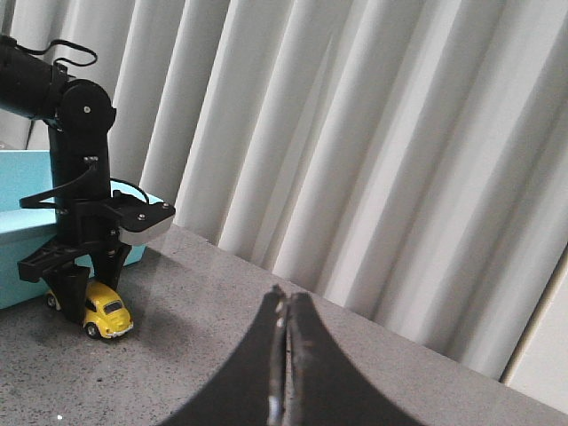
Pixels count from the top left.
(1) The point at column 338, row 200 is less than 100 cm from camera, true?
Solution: yes
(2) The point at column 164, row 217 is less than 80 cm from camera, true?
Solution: yes
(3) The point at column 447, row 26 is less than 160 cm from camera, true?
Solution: yes
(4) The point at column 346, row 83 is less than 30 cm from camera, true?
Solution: no
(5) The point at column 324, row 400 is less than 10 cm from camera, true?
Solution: yes
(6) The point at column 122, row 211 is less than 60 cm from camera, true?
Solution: yes
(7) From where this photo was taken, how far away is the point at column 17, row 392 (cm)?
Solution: 37.9 cm
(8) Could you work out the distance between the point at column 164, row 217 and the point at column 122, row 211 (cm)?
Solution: 4.2 cm
